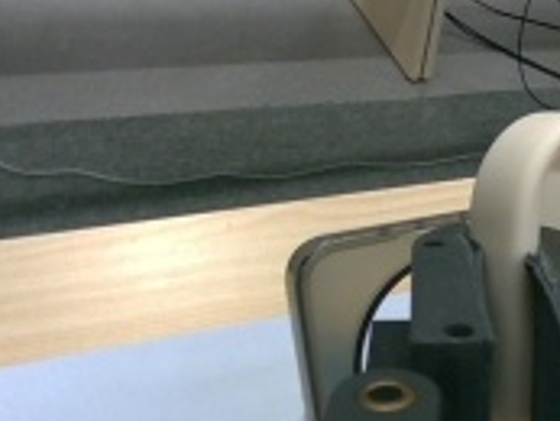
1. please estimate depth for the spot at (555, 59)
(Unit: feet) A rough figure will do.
6 feet
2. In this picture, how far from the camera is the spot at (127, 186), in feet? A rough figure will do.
5 feet
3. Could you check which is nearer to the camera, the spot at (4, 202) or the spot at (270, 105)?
the spot at (4, 202)
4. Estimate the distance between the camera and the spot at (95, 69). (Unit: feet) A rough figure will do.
6 feet
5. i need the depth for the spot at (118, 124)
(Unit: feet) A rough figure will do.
5 feet
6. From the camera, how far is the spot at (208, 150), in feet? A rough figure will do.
5 feet
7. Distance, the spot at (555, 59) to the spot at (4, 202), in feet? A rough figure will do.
5 feet
